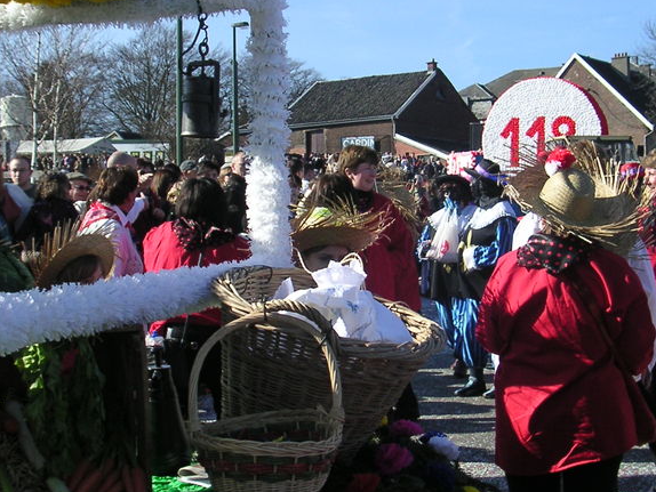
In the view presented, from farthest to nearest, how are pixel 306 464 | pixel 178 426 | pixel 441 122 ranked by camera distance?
1. pixel 441 122
2. pixel 178 426
3. pixel 306 464

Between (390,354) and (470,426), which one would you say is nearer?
(390,354)

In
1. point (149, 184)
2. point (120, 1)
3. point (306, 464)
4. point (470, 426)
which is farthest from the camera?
point (149, 184)

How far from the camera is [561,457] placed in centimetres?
329

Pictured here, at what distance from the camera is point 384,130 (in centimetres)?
5072

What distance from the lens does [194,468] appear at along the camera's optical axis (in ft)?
9.72

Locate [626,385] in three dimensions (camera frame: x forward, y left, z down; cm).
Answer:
(340, -112, 52)

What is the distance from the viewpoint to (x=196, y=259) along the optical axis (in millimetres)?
4690

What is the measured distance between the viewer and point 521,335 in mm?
3376

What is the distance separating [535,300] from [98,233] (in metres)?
1.59

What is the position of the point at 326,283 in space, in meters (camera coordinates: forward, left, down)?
(2.81, 0.01, 0.12)

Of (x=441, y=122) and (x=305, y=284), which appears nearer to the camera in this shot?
(x=305, y=284)

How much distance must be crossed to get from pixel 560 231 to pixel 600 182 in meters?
0.31

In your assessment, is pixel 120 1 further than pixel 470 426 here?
No

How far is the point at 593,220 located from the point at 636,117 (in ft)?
155

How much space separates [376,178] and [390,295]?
97 cm

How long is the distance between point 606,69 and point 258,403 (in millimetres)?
52809

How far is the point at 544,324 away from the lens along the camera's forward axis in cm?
331

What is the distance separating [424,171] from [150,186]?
17442 millimetres

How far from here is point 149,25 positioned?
12.0 feet

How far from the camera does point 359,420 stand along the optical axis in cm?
265

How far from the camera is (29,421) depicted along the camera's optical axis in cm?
237

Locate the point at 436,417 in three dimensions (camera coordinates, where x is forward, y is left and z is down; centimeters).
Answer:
(702, -84, 133)
